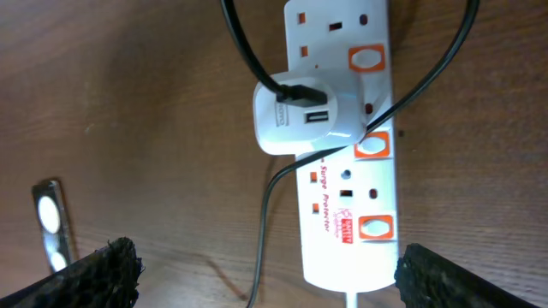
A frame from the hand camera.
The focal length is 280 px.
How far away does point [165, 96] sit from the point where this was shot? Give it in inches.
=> about 11.3 in
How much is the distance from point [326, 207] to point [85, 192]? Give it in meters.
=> about 0.341 m
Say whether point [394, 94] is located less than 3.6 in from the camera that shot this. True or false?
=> false
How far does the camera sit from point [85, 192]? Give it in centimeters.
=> about 37.2 cm
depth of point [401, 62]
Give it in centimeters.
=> about 18.6 cm
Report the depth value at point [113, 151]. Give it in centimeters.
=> about 33.6 cm
